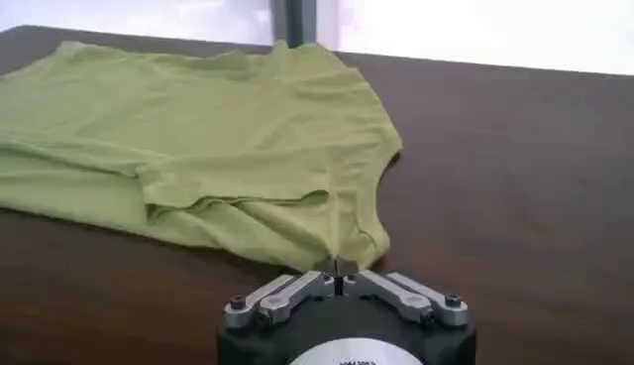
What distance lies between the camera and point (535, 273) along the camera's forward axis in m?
0.269

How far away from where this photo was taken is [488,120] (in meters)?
0.426

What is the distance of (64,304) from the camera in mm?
259

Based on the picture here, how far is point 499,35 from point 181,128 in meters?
0.683

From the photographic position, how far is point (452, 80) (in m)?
0.502

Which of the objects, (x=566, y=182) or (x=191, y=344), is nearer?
(x=191, y=344)

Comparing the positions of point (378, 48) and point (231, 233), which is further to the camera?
point (378, 48)

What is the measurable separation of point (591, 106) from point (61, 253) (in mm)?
646

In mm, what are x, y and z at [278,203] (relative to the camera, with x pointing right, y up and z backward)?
(-41, -14, -318)

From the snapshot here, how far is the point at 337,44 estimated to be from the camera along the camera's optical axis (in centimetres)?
77.6

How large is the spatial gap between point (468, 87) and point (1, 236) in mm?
585

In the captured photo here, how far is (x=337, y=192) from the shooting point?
0.333 m

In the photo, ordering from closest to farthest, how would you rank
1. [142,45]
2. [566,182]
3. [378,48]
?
[566,182] < [142,45] < [378,48]

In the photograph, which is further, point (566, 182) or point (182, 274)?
point (566, 182)

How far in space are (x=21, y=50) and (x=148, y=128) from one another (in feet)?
1.475

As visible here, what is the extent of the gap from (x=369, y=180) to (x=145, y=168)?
0.780ft

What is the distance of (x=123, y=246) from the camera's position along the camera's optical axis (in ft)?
0.975

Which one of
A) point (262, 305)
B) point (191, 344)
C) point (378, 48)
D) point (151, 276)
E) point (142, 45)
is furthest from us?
point (378, 48)

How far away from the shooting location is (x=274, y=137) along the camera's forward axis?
0.406 metres

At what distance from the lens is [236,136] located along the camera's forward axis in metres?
0.409

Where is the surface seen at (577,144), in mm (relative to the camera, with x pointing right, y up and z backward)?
(305, 53, -386)

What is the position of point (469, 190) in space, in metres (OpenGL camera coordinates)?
(0.153, -0.002, -0.337)

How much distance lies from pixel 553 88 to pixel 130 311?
59.4 centimetres
